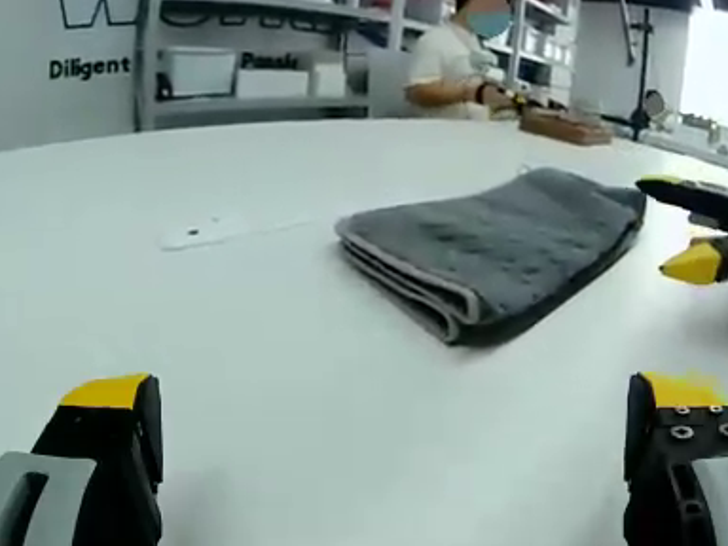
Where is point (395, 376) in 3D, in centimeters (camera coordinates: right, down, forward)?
(1.5, 5.4, 20.2)

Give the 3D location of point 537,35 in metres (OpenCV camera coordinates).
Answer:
(1.721, -2.306, 3.196)

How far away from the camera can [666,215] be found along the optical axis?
1.586 ft

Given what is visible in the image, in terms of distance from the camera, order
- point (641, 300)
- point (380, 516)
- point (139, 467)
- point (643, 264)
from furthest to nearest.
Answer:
point (643, 264) → point (641, 300) → point (380, 516) → point (139, 467)

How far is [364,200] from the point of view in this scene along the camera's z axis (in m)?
0.451

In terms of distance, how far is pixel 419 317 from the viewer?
25.1 cm

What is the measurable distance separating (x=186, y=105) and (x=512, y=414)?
2.057 metres

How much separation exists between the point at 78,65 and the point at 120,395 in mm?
2547

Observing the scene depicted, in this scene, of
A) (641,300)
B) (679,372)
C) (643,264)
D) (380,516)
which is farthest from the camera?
(643,264)

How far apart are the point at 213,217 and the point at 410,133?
0.689m

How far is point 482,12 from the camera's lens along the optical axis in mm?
1339

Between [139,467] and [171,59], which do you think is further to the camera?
[171,59]

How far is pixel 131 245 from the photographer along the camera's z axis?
30.2cm

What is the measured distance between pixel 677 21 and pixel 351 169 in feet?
21.378

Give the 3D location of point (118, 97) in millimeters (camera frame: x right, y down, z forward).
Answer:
(-1516, -977, 1931)

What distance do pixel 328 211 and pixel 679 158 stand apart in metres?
1.565

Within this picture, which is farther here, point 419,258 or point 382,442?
point 419,258

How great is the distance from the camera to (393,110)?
1648mm

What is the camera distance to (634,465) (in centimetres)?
7.9

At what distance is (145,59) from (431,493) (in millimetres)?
1979

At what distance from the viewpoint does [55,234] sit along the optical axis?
0.301 m

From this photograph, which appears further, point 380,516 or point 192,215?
point 192,215

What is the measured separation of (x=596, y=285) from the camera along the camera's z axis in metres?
0.292
